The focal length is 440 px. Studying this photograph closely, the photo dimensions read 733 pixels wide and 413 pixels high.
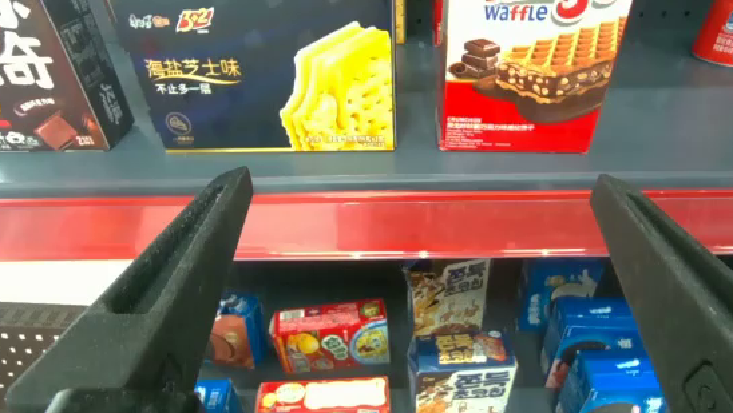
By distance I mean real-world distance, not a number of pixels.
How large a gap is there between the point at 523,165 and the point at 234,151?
19.3cm

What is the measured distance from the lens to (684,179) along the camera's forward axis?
27.1 cm

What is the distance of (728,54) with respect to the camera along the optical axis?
396 millimetres

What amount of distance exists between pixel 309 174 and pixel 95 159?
15.2 centimetres

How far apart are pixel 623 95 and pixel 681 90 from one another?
0.056 meters

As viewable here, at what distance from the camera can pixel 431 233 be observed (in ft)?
0.892

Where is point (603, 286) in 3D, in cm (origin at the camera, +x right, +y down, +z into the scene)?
(33.9, 11.4, 61.9)

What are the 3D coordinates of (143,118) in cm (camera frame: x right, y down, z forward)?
(-17.2, -6.8, 35.4)

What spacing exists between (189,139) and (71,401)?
0.267 metres

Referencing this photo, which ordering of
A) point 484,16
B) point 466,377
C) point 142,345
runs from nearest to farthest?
point 142,345 < point 484,16 < point 466,377

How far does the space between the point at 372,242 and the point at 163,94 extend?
162 mm

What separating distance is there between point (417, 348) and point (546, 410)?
23.1 cm

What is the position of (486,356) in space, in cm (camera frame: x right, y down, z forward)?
(12.7, 15.7, 46.2)

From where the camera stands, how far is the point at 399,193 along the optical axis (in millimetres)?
268

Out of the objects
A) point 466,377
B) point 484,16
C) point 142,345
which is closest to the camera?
point 142,345

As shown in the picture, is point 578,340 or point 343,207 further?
point 578,340

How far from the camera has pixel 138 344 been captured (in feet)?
0.243

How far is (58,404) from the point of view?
64 millimetres

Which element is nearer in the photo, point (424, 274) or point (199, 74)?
point (199, 74)

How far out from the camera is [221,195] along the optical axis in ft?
0.373

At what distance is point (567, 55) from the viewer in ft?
0.828

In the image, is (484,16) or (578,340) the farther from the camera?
(578,340)

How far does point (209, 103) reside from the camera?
0.290m
